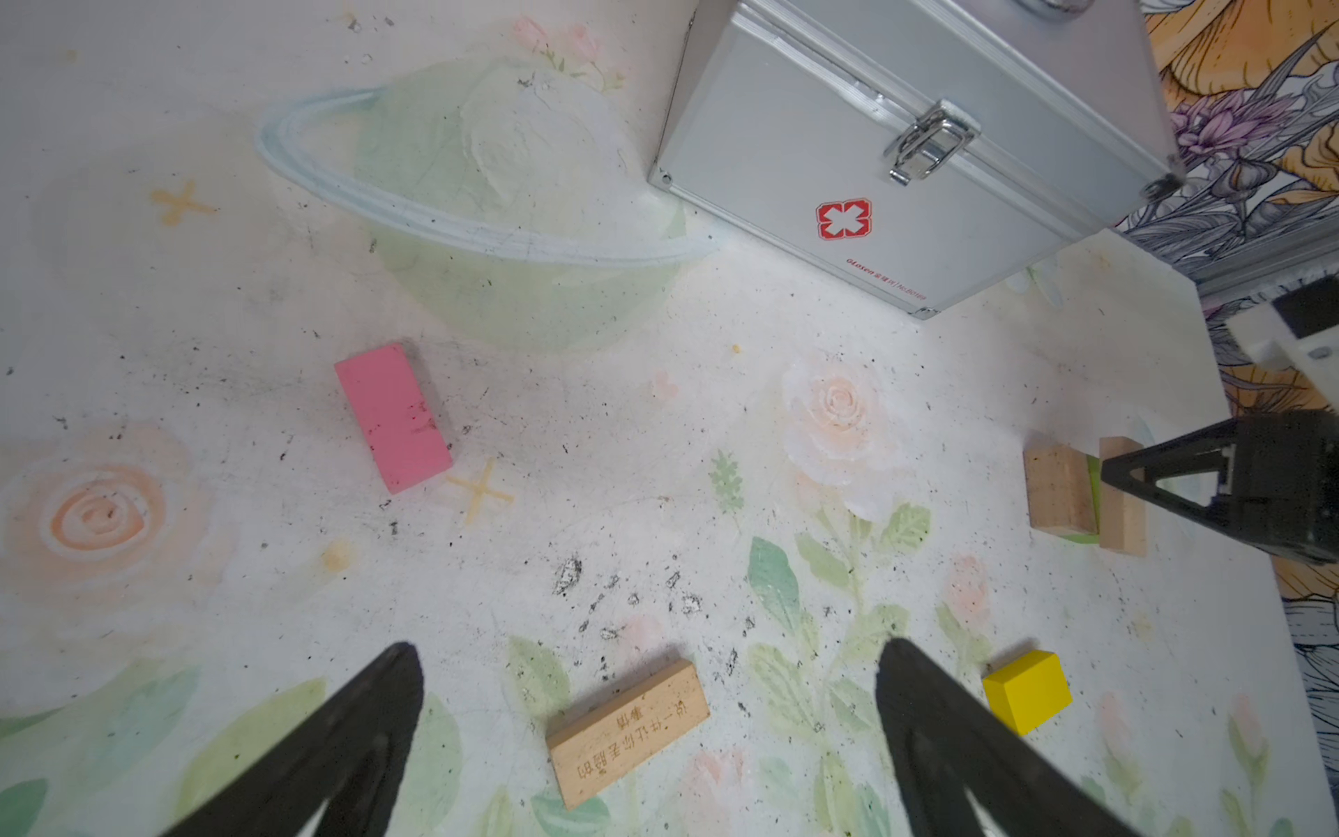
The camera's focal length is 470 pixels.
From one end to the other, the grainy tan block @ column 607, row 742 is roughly 7.3 cm.
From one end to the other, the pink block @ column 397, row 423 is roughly 6.2 cm.
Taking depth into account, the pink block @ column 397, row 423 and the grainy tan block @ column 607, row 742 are 16.5 cm apart.
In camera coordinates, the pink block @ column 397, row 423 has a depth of 21.5 cm.
